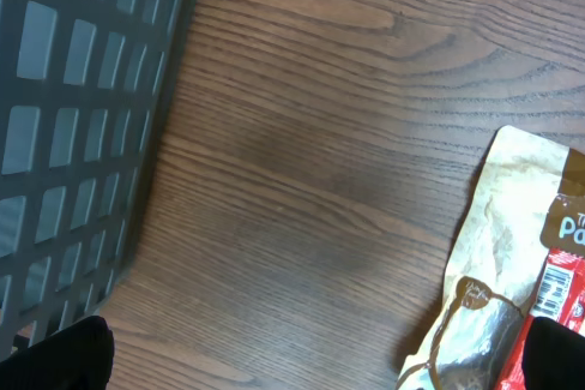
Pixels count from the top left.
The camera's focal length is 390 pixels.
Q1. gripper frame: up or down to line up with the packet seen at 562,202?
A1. For pointing at the packet seen at 562,202, the required vertical shift in gripper coordinates is down.

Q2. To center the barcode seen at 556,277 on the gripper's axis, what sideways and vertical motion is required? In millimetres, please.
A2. You'd move 144 mm to the right and 67 mm down.

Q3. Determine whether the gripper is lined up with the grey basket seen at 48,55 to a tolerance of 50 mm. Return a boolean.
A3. False

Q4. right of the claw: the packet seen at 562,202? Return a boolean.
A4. True

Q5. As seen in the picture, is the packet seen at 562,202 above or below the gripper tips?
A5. The packet seen at 562,202 appears above the gripper tips in the picture.

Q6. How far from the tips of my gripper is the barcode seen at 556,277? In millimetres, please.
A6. Around 195 mm, I'd say.

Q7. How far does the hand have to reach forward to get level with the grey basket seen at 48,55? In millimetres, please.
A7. About 76 mm along the axis.

